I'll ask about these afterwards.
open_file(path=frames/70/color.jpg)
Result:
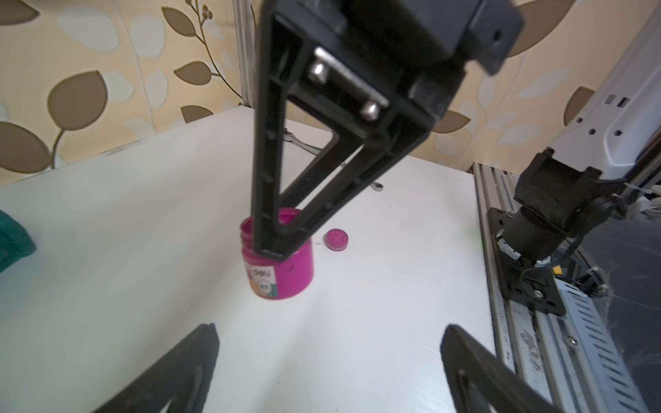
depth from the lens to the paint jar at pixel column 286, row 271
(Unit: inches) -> 4.0 inches
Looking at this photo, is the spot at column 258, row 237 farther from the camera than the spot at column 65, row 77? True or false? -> False
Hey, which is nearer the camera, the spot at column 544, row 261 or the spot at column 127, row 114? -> The spot at column 544, row 261
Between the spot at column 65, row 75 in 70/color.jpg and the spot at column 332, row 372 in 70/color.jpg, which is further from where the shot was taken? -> The spot at column 65, row 75 in 70/color.jpg
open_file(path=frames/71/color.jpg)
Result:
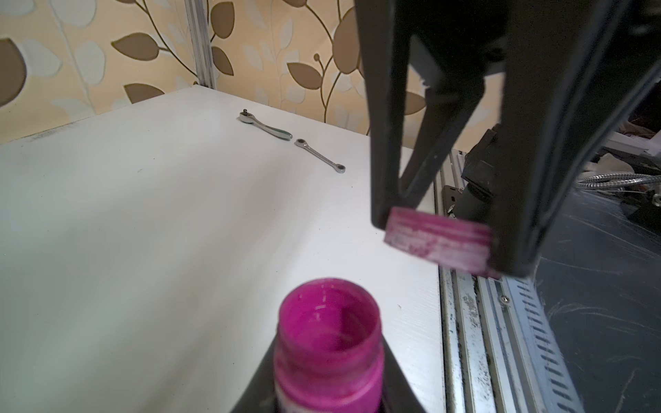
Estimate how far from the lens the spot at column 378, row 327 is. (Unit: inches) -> 2.7 inches
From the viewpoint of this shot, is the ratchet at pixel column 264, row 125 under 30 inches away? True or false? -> True
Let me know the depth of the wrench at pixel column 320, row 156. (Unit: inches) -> 18.9 inches
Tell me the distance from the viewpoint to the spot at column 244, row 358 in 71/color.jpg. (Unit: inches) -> 8.3 inches
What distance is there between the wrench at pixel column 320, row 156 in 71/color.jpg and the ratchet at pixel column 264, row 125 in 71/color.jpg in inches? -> 6.3 inches
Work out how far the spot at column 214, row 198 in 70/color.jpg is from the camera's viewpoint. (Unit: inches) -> 15.0 inches
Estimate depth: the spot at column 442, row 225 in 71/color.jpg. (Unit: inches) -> 2.4 inches
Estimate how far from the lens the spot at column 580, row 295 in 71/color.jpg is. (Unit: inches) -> 12.7 inches
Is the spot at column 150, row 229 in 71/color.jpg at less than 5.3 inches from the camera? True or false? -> False
